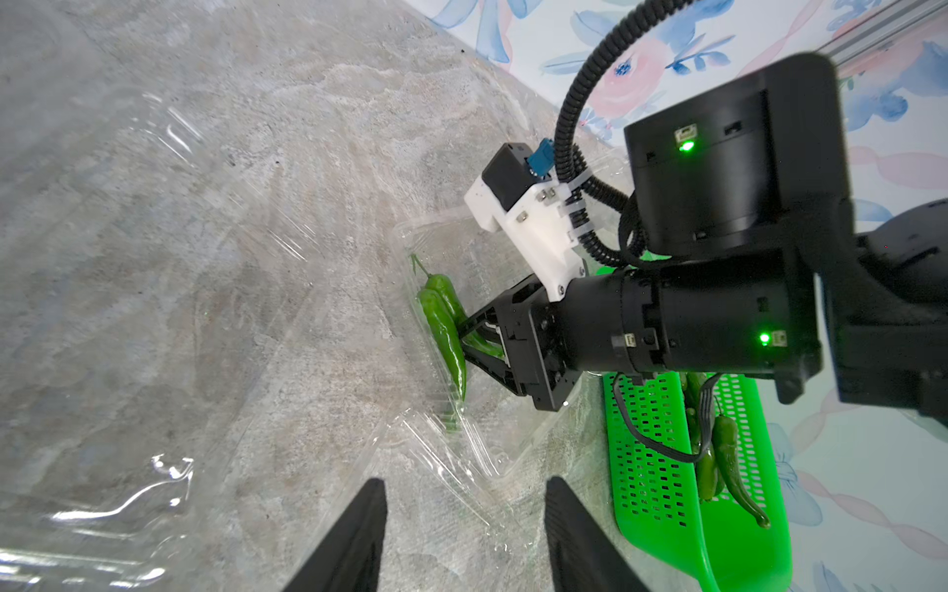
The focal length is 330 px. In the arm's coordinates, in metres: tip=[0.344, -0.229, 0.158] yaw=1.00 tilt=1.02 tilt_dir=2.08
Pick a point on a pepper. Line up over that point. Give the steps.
Pepper: pixel (726, 426)
Spot straight below the gripper: (322, 464)
Error right in the image ≈ 0.394 m
Error up in the image ≈ 0.025 m
Image right, in the arm's axes = (cos(yaw), sin(yaw)) = (cos(1.00), sin(1.00)) = (0.540, 0.841)
Image up, in the arm's axes = (-sin(yaw), cos(yaw)) = (-0.841, 0.540)
Move = error right * image right + error up * image up = 0.394 * (0.540, 0.841) + 0.025 * (-0.841, 0.540) = (0.192, 0.345) m
Goal = tip + move = (0.344, -0.229) + (0.192, 0.345) = (0.536, 0.116) m
Length of the move = sqrt(0.192^2 + 0.345^2) = 0.395 m
Lined up already (within 0.02 m)? 0.395 >= 0.02, so no
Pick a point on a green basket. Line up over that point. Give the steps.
Green basket: pixel (650, 498)
Spot straight below the gripper: (322, 464)
Error right in the image ≈ 0.292 m
Error up in the image ≈ -0.037 m
Image right, in the arm's axes = (cos(yaw), sin(yaw)) = (cos(1.00), sin(1.00)) = (0.540, 0.841)
Image up, in the arm's axes = (-sin(yaw), cos(yaw)) = (-0.841, 0.540)
Move = error right * image right + error up * image up = 0.292 * (0.540, 0.841) + (-0.037) * (-0.841, 0.540) = (0.189, 0.226) m
Goal = tip + move = (0.344, -0.229) + (0.189, 0.226) = (0.533, -0.003) m
Length of the move = sqrt(0.189^2 + 0.226^2) = 0.295 m
Lined up already (within 0.02 m)? 0.295 >= 0.02, so no
